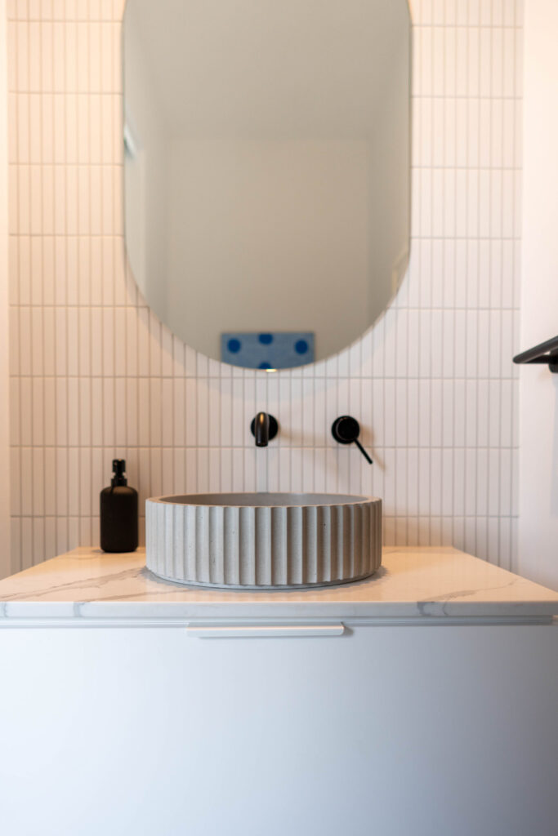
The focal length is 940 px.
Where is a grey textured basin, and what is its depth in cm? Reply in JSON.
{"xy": [263, 538], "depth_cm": 146.2}
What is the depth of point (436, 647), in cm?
141.6
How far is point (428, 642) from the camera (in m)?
1.416
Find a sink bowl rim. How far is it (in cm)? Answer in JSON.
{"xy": [261, 494], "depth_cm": 177.4}
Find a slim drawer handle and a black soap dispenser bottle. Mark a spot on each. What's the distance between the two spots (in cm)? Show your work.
Slim drawer handle: at (265, 630), depth ≈ 140.8 cm
Black soap dispenser bottle: at (118, 513), depth ≈ 178.9 cm
Gap across the image ≈ 31.3 cm
Depth gap = 178.9 - 140.8 = 38.1 cm
Distance = √(gap across the image² + depth gap²) = √(31.3² + 38.1²) = 49.3 cm
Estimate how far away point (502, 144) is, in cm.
190.9
